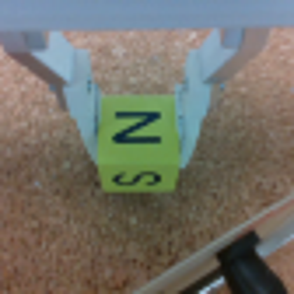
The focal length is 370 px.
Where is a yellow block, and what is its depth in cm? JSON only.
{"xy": [138, 148], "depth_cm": 16.5}
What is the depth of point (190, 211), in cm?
18.5
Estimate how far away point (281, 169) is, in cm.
19.8
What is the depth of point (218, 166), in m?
0.198
